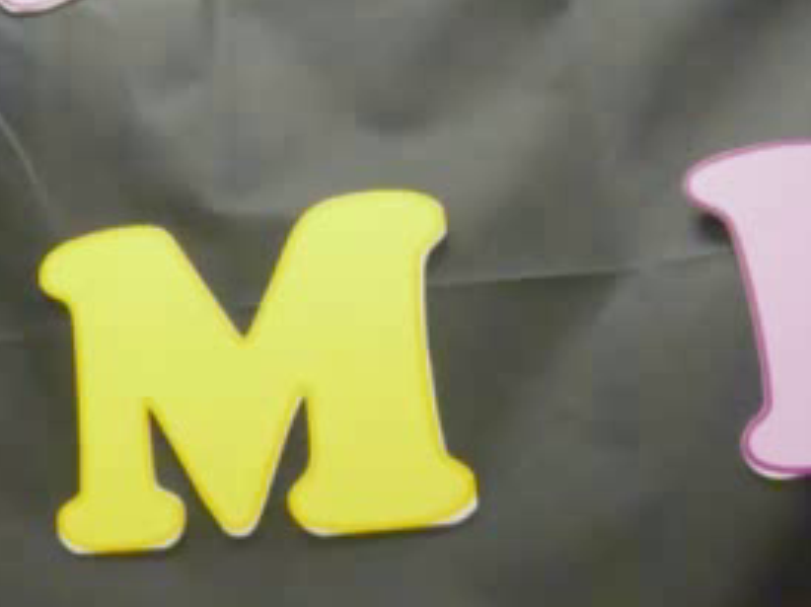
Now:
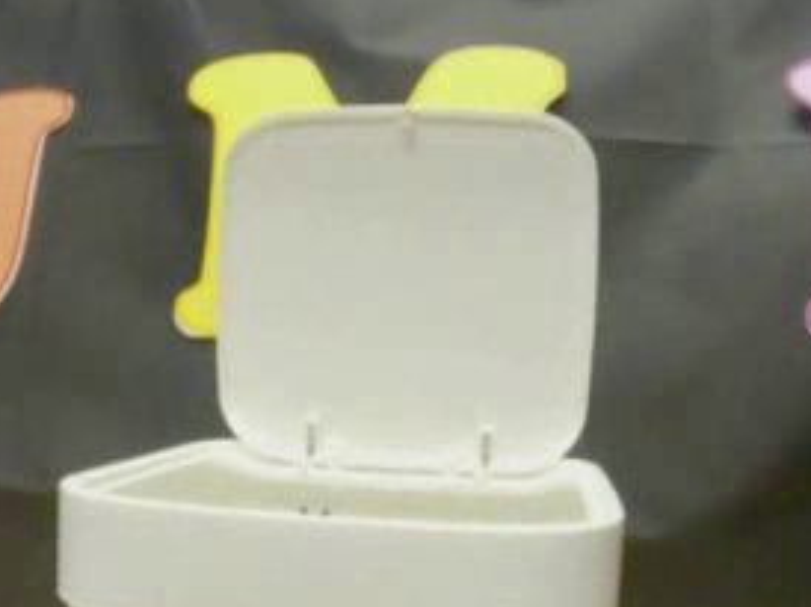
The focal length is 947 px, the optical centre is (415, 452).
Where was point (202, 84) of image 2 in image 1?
[54, 269]
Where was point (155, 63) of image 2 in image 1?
[2, 247]
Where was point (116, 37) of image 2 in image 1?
out of view
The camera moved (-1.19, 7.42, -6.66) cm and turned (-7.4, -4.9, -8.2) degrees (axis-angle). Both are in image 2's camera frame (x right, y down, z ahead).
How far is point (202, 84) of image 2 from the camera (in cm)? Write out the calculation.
Match in image 1: (54, 269)
Lens distortion: too large to triangulate
Estimated depth ≈ 83.0 cm
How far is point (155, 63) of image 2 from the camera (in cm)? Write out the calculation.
Match in image 1: (2, 247)
Lens distortion: too large to triangulate
Estimated depth ≈ 84.4 cm
